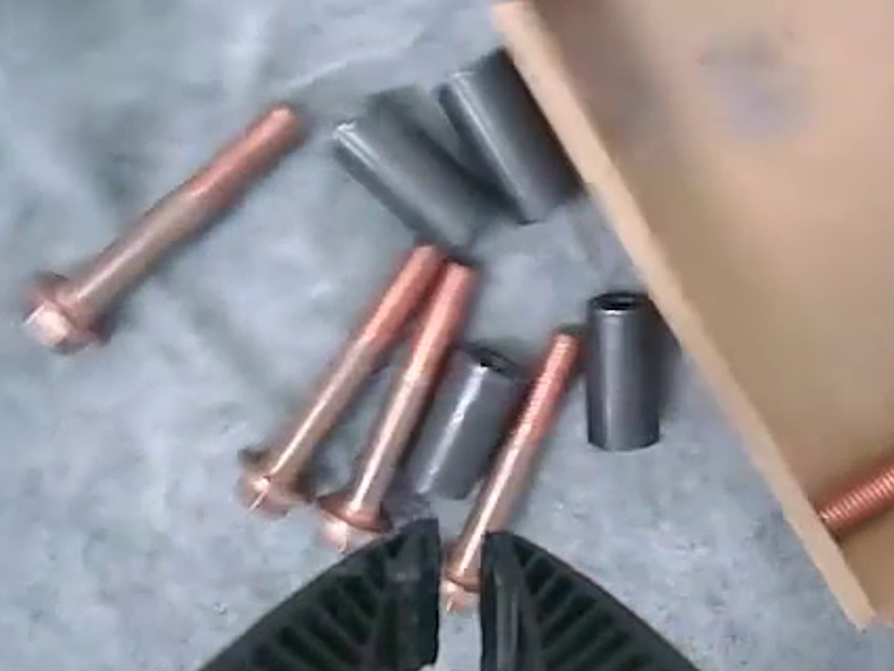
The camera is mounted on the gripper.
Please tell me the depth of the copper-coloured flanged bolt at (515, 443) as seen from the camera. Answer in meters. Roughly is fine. Approx. 0.24 meters.
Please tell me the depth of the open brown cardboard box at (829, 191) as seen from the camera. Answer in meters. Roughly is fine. Approx. 0.23 meters.
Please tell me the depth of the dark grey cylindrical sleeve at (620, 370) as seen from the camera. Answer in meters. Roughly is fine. Approx. 0.23 meters.
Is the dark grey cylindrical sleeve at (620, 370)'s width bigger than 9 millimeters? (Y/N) Y.
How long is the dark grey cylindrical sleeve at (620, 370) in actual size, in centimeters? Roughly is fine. Approx. 4 centimeters.
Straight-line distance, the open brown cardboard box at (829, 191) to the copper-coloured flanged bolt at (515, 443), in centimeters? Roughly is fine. Approx. 10 centimeters.
